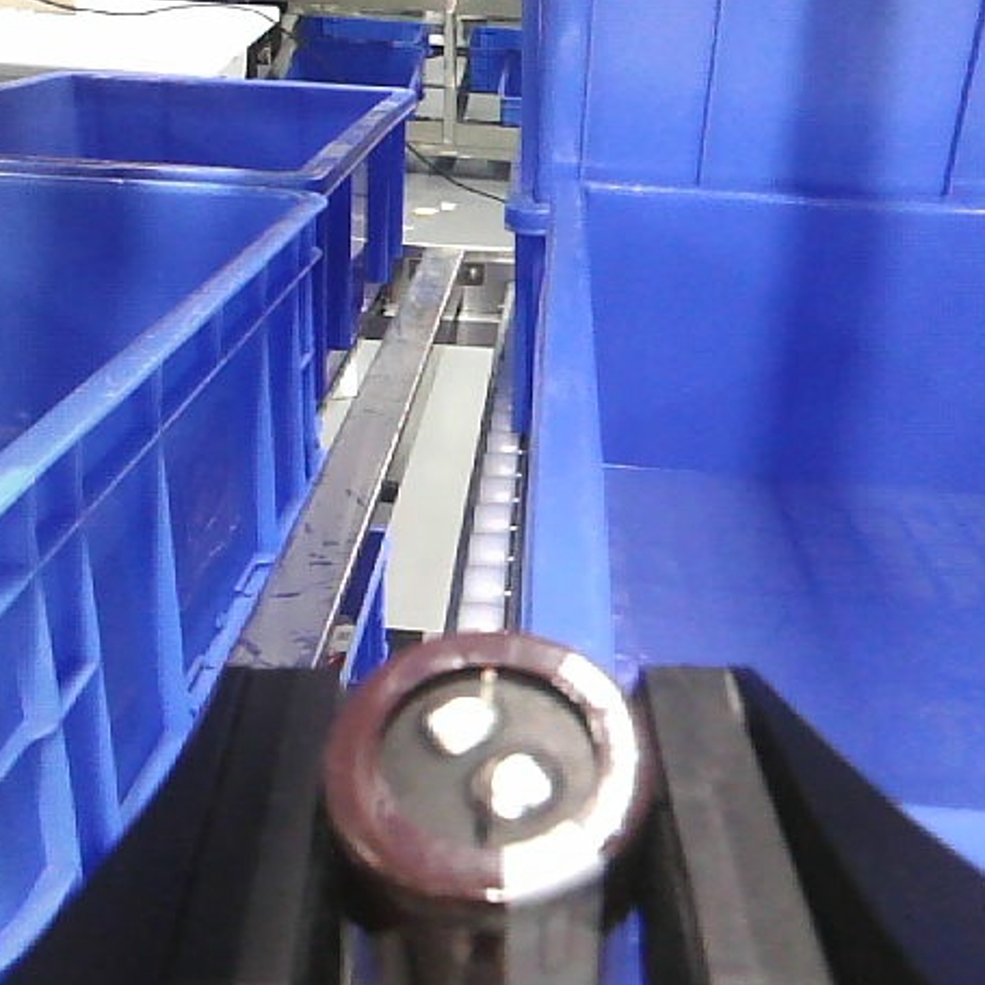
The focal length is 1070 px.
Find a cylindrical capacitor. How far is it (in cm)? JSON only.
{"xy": [483, 765], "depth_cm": 9.1}
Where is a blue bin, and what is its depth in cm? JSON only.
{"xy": [57, 418], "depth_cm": 28.8}
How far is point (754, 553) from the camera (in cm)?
54.9
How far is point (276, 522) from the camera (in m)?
0.535
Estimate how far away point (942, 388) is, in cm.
58.6
